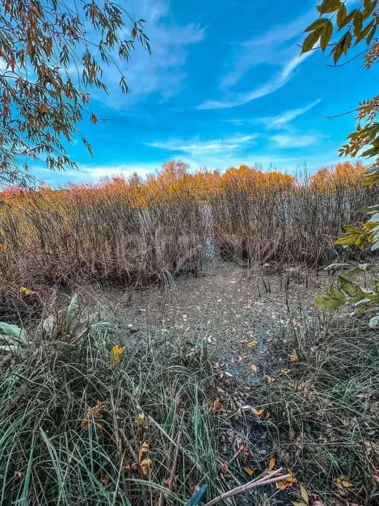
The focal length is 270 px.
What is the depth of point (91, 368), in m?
1.534
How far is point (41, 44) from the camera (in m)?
2.205
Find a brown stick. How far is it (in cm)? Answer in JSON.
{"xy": [175, 462], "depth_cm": 104.6}
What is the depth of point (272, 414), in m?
1.542
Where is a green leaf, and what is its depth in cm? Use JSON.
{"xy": [72, 313], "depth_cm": 182.5}
